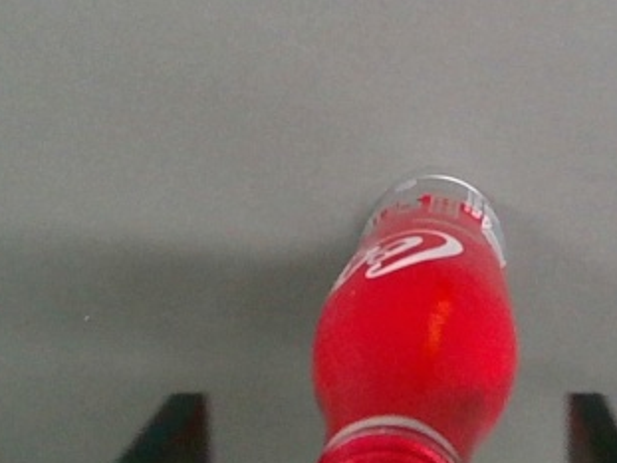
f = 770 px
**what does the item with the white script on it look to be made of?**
Its glossy surface looks like metal or plastic, but I can't tell which from here.

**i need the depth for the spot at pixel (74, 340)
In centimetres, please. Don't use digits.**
thirty-four centimetres

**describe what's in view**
A red bottle with white script lettering is on a plain grey surface, a bit right of center and cut off by the bottom edge. Two blurry dark shapes at the lower left and lower right look like the gripper's fingers. Nothing else stands out apart from soft shadows and a tiny light speck on the left.

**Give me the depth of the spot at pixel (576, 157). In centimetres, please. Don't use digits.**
twenty-eight centimetres

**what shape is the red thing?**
It's rounded and curvy, bulging in the middle and narrowing toward the end nearest the camera.

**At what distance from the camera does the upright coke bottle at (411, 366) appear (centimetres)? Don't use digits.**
fifteen centimetres

